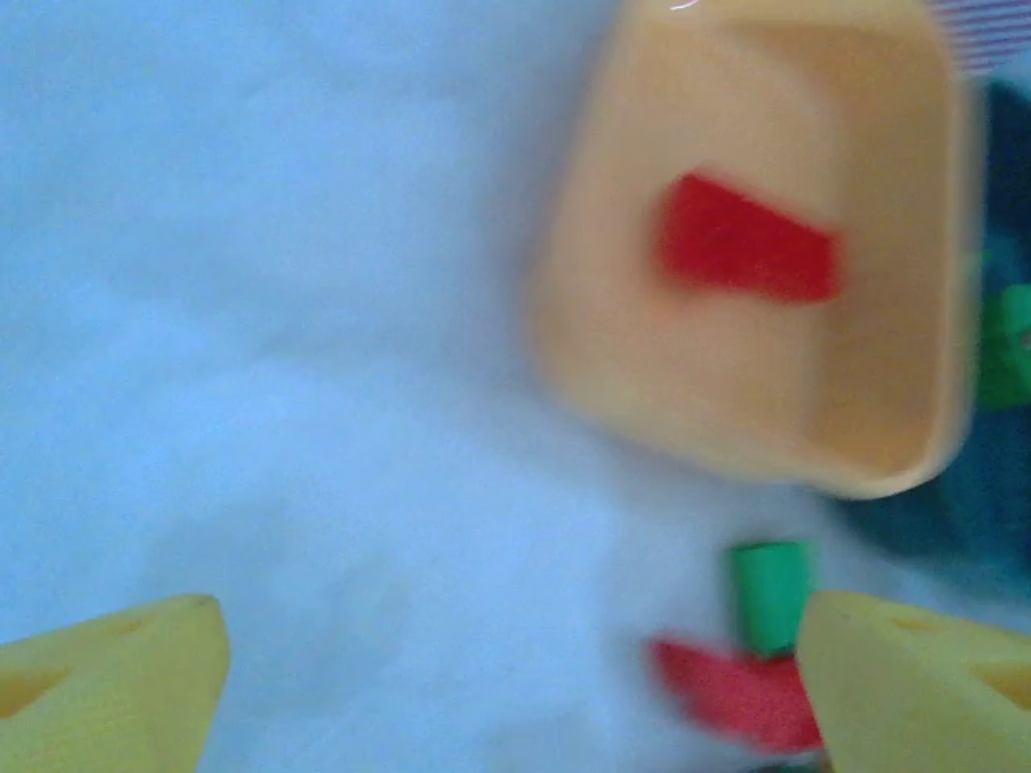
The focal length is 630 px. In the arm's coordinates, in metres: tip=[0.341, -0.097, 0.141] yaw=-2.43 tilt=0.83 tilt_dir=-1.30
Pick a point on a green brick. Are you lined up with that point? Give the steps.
Green brick: pixel (769, 591)
Going straight down, the gripper lands at: (345, 594)
Offset right in the image ≈ 0.160 m
Offset up in the image ≈ -0.002 m
Image right, in the arm's axes = (cos(yaw), sin(yaw)) = (cos(-2.43), sin(-2.43)) = (-0.757, -0.653)
Image up, in the arm's axes = (-sin(yaw), cos(yaw)) = (0.653, -0.757)
Move = offset right × image right + offset up × image up = 0.160 × (-0.757, -0.653) + (-0.002) × (0.653, -0.757) = (-0.122, -0.103) m
New position = tip + move = (0.341, -0.097) + (-0.122, -0.103) = (0.219, -0.200) m
Length of the move = √((-0.122)² + (-0.103)²) = 0.160 m
Lined up (within 0.02 m)? 0.160 ≥ 0.02, so no
